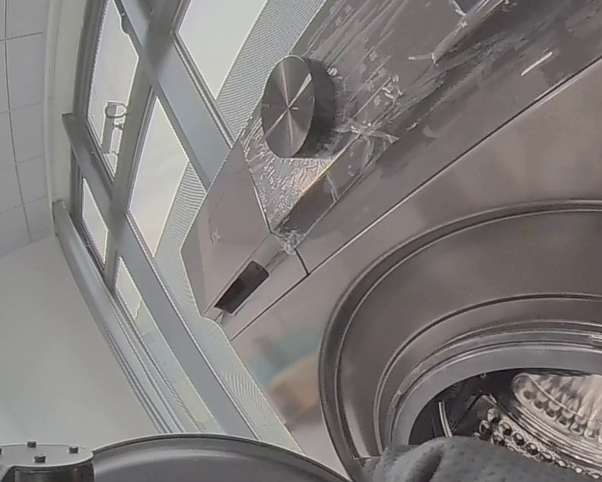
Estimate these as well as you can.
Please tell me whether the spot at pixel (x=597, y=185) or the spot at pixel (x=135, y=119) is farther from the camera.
spot at pixel (x=135, y=119)
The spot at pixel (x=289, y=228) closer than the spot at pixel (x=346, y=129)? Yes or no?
No.
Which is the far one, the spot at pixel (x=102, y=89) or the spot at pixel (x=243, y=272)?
spot at pixel (x=102, y=89)
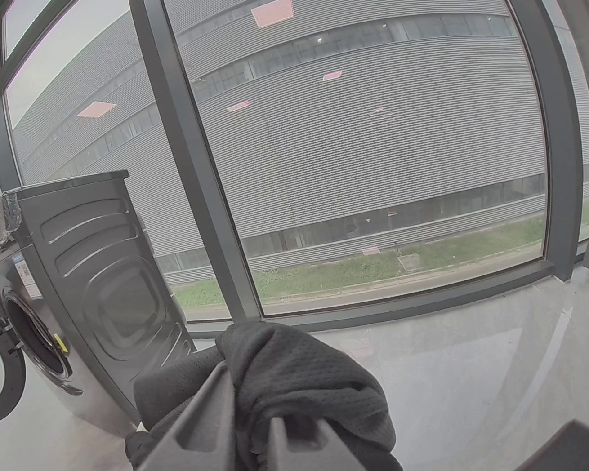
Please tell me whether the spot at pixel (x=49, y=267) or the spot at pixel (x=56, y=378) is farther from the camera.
spot at pixel (x=56, y=378)
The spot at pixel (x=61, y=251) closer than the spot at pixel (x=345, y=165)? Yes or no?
Yes.
